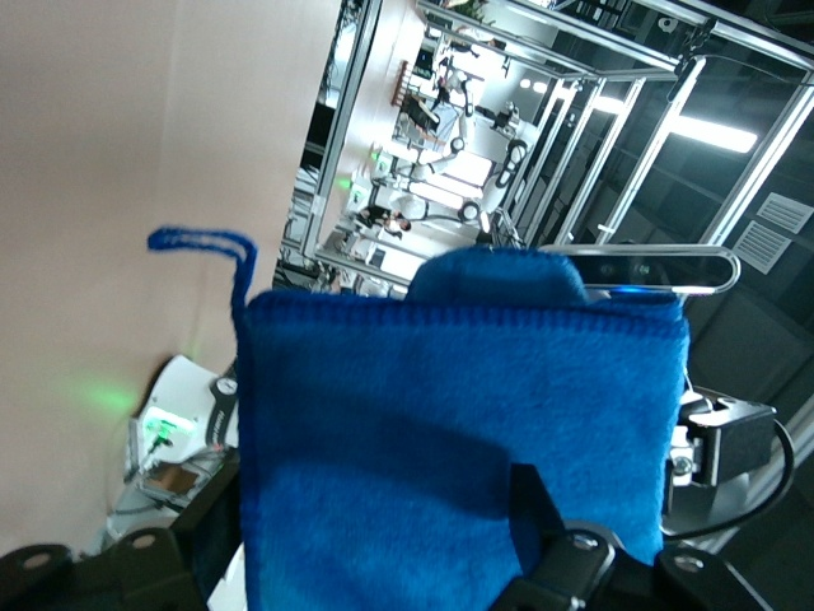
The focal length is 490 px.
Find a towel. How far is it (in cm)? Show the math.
Location: (391, 414)
Edges: (239, 423), (675, 421)
Size in the image = √((675 − 239)² + (423 − 421)²) = 436 px
Actual size ≈ 12.7 cm
Distance = focal length × actual size / size in the image = 490 × 12.7 / 436 = 14.3 cm
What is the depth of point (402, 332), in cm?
13.9
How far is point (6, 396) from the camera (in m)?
0.496
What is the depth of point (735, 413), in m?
0.268
